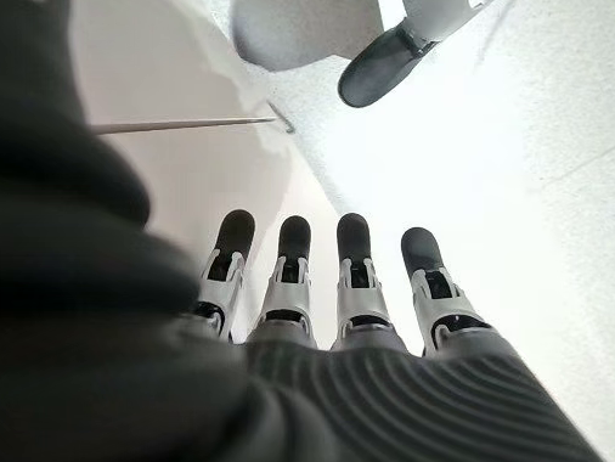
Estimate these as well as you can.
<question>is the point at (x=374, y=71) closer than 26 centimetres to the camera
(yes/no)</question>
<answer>No.</answer>
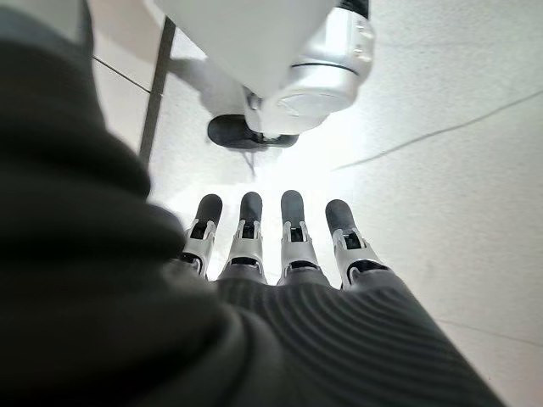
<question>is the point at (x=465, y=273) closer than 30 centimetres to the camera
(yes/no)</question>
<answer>No.</answer>
